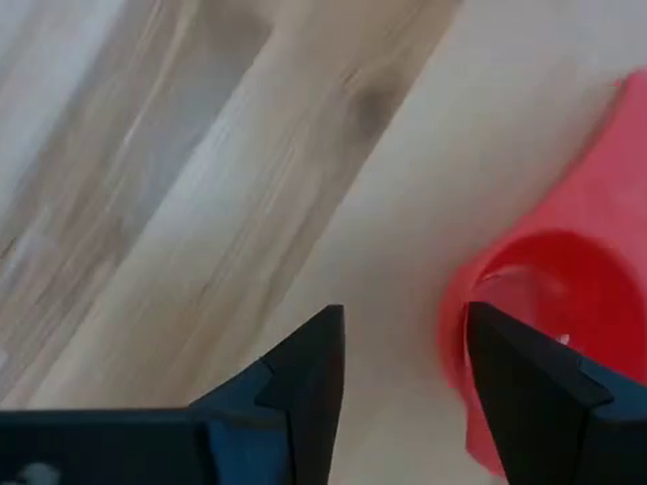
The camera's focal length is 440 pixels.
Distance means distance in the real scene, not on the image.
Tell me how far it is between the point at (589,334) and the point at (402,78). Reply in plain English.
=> The straight-line distance between the point at (589,334) and the point at (402,78) is 10.5 cm.
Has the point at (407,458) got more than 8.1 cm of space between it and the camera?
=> Yep
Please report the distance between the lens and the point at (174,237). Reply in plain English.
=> In camera coordinates, the point at (174,237) has a depth of 13.9 cm.
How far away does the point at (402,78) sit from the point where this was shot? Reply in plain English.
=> The point at (402,78) appears at a camera distance of 14.9 cm.
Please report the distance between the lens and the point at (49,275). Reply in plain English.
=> Looking through the camera, the point at (49,275) is about 13.4 cm away.
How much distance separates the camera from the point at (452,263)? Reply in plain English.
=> In this image, the depth of the point at (452,263) is roughly 15.1 cm.
